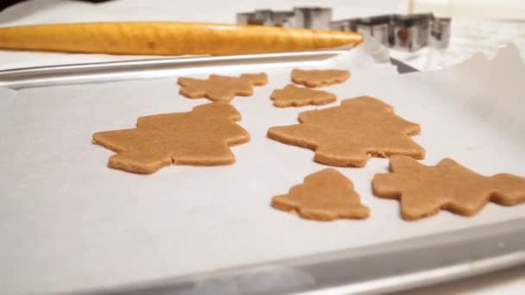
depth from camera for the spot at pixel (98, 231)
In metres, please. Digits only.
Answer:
0.378
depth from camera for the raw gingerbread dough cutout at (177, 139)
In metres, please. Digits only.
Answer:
0.449
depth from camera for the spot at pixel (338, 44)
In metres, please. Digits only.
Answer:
0.592
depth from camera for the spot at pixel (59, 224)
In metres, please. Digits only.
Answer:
0.382
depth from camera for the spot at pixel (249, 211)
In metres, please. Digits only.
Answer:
0.392
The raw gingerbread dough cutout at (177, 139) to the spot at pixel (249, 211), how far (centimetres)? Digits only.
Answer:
8.0
